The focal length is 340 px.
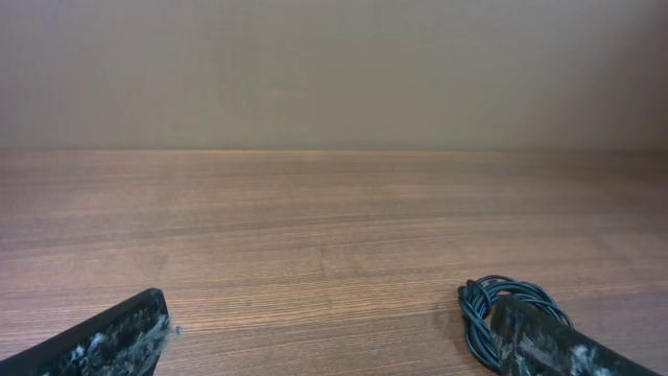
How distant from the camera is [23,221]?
0.38 meters

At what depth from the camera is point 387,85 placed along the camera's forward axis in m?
0.61

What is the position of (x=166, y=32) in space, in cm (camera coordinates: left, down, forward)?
(25.2, -23.4, 50.3)

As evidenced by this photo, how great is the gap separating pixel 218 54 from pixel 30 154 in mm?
332

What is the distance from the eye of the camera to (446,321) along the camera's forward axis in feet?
1.03

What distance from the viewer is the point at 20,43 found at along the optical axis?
476mm

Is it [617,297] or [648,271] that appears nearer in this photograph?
[617,297]

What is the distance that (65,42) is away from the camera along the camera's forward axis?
0.48 m

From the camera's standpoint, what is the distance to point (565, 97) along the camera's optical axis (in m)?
0.69

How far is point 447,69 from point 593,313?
0.44m

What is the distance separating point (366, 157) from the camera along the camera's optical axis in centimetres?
62.4

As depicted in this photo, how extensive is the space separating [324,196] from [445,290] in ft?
0.70

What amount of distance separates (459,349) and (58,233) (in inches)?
16.88

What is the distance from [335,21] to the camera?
1.768 feet

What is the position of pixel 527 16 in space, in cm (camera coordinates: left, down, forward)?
(-34.0, -30.4, 59.0)

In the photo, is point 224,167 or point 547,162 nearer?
point 224,167

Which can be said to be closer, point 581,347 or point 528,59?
point 581,347
